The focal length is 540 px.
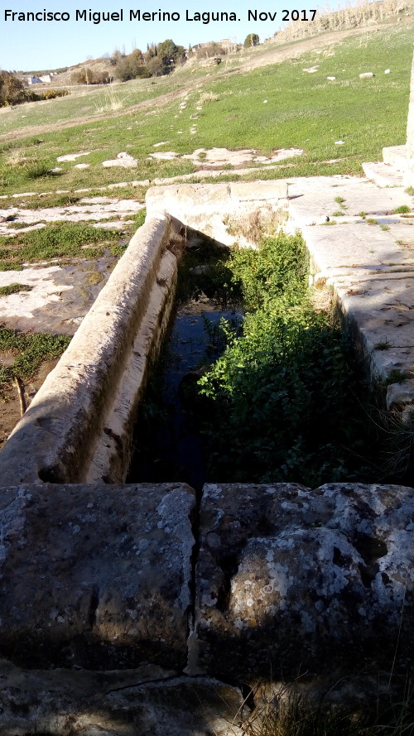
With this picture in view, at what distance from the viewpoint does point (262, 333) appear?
461 cm

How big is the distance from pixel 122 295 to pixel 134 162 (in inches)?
443

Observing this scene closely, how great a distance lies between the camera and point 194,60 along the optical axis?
147 feet

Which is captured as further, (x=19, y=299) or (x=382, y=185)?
(x=382, y=185)

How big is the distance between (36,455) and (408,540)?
5.51 feet

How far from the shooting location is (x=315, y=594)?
1518 mm

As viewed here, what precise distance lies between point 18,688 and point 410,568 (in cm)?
122

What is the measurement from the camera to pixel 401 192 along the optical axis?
8.03m

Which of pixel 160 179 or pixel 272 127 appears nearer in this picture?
pixel 160 179

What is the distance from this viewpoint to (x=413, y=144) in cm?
793

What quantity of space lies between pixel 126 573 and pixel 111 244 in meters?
7.40

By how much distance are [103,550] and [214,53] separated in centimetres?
5418

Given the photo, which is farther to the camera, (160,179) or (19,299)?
(160,179)

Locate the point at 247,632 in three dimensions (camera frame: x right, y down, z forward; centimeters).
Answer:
(11, 74, 149)

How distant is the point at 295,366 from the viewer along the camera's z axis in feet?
12.2

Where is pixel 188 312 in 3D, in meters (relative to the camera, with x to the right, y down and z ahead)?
(-0.23, -0.67, 6.50)

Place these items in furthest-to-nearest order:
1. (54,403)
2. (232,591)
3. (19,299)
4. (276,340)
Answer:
(19,299) → (276,340) → (54,403) → (232,591)

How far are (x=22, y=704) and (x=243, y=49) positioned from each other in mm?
52393

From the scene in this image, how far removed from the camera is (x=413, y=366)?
3.21 meters

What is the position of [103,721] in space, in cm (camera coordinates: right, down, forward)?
(-32, 108, 164)

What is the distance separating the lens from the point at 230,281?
705cm

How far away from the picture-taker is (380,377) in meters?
3.24

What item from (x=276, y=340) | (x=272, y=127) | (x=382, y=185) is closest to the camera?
(x=276, y=340)
